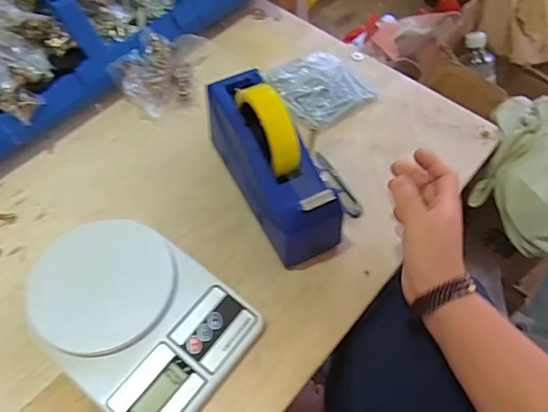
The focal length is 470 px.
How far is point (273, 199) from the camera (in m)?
0.466
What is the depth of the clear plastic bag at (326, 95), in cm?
63.2
